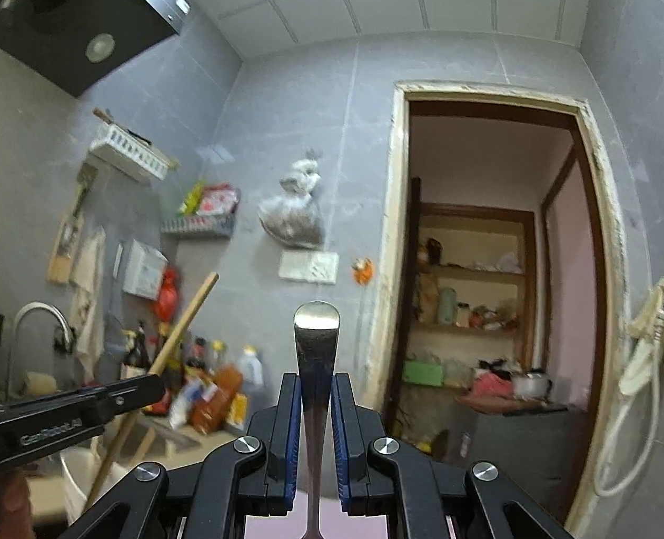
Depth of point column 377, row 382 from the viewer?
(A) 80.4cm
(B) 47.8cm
A
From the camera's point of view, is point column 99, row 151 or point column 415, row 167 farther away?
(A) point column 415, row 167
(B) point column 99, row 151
A
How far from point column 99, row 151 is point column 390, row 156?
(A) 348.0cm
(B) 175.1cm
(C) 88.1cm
C
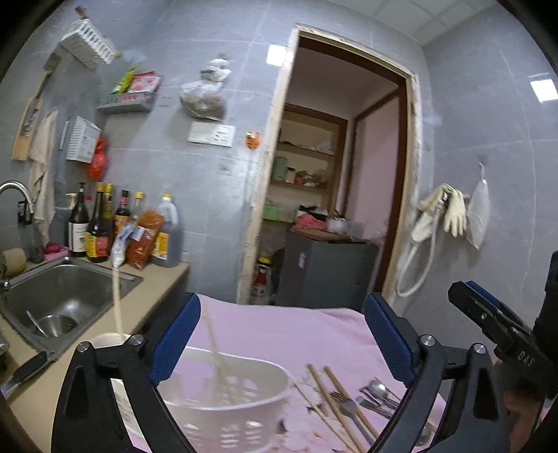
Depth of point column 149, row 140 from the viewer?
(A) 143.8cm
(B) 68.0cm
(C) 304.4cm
B
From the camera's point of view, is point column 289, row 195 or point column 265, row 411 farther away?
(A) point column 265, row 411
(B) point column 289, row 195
B
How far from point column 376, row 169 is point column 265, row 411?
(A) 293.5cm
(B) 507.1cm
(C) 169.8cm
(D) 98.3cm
C
